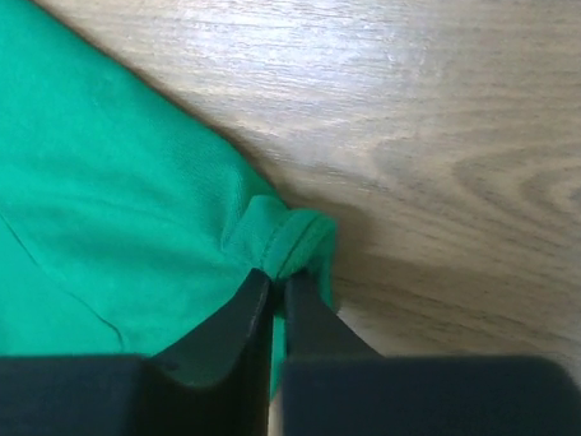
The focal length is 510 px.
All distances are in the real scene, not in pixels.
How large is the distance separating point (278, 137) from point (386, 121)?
0.110 ft

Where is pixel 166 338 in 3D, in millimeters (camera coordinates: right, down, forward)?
(-45, 43, 183)

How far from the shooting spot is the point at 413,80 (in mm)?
129

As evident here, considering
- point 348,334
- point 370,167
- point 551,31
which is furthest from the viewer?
point 370,167

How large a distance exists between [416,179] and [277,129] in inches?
1.73

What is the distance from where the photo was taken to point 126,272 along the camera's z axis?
0.597 feet

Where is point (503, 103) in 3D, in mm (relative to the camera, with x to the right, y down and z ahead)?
(52, -28, 121)

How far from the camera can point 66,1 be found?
6.90 inches

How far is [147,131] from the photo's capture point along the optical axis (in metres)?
0.165

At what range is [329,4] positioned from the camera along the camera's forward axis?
134 mm

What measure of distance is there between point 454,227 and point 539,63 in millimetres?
46

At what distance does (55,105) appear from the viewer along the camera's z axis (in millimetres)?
181

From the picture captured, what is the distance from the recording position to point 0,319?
23.2 centimetres

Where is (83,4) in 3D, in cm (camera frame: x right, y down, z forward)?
(-7.2, -7.4, 17.2)

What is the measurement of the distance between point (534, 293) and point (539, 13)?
69 mm

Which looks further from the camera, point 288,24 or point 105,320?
point 105,320

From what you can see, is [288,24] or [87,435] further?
[288,24]

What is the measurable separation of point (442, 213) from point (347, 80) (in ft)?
0.146

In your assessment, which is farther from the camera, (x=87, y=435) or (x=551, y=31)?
(x=551, y=31)

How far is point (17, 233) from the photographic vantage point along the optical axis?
209 millimetres

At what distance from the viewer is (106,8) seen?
16.8cm

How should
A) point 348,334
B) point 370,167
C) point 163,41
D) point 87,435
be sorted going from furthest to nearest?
point 163,41, point 370,167, point 348,334, point 87,435

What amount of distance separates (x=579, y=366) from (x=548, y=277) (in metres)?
0.025
